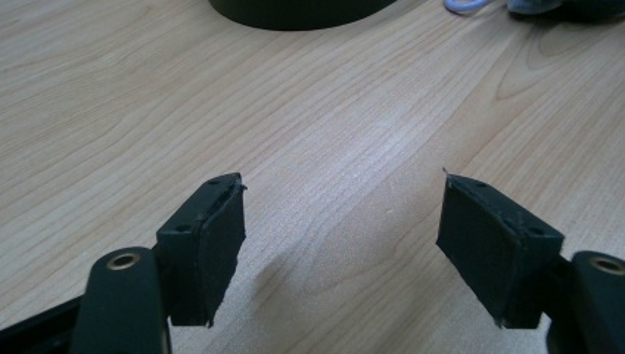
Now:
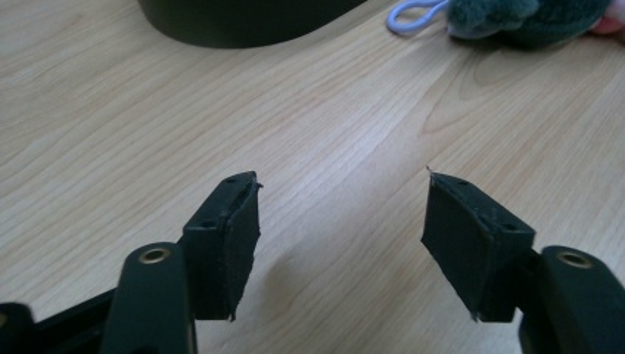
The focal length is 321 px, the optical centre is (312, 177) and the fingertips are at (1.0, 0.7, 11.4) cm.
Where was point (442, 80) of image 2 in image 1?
[508, 52]
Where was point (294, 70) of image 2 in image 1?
[362, 47]
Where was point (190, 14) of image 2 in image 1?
out of view
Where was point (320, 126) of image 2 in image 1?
[395, 96]
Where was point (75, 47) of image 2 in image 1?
[151, 34]
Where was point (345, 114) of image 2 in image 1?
[418, 84]
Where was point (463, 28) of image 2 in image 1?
[522, 4]
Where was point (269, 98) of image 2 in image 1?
[342, 72]
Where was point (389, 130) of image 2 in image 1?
[464, 97]
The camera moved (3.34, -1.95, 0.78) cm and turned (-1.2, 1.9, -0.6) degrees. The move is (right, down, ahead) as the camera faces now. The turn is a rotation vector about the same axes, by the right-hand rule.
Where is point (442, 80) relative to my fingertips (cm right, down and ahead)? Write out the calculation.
Same point in image 1: (508, 52)
Lens distortion: small
Without the rotation = (508, 52) rotated by (1.2, -1.9, 0.6) degrees = (497, 49)
Shift in x = 497 - 442 = 55 px
Pixels from centre = 497 - 312 = 185 px
Depth = (focal length · move right - pixels from centre · move ahead) / shift = (321 · 3.34 - 185 · 0.78) / 55 = (1072.14 - 144.3) / 55 = 927.84 / 55 = 16.9 cm
Right of the camera = (x - centre x) · depth / focal length = (442 - 312) · 16.9 / 321 = 6.8 cm
Down from the camera = (y - centre y) · depth / focal length = (80 - 177) · 16.9 / 321 = -5.1 cm
From the fingertips = (right, down, depth) - fingertips = (6.8, -5.1, 16.9) - (1.0, 0.7, 11.4) = (5.8, -5.8, 5.5) cm
Between the fingers? no
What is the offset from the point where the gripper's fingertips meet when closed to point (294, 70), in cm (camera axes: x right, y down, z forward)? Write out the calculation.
Same point in image 1: (362, 47)
Lens distortion: small
Without the rotation = (362, 47) rotated by (1.2, -1.9, 0.6) degrees = (353, 40)
Shift in x = 353 - 294 = 59 px
Pixels from centre = 353 - 312 = 41 px
Depth = (focal length · move right - pixels from centre · move ahead) / shift = (321 · 3.34 - 41 · 0.78) / 59 = (1072.14 - 31.98) / 59 = 1040.16 / 59 = 17.6 cm
Right of the camera = (x - centre x) · depth / focal length = (294 - 312) · 17.6 / 321 = -1.0 cm
Down from the camera = (y - centre y) · depth / focal length = (70 - 177) · 17.6 / 321 = -5.9 cm
From the fingertips = (right, down, depth) - fingertips = (-1.0, -5.9, 17.6) - (1.0, 0.7, 11.4) = (-2.0, -6.6, 6.2) cm
Between the fingers? no
